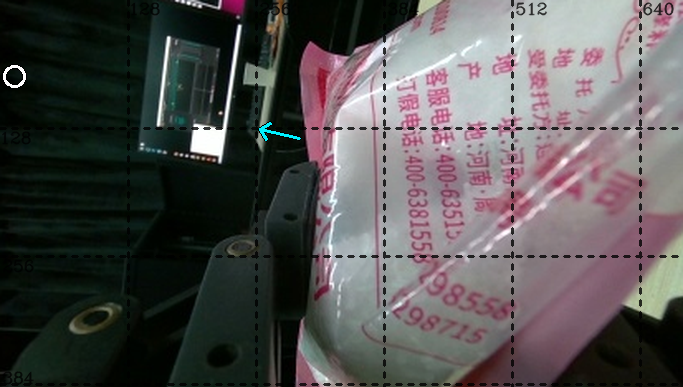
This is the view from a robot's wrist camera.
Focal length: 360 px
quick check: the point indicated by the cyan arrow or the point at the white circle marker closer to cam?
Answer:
the point indicated by the cyan arrow
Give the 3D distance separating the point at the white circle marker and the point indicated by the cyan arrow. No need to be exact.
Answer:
1.4 meters
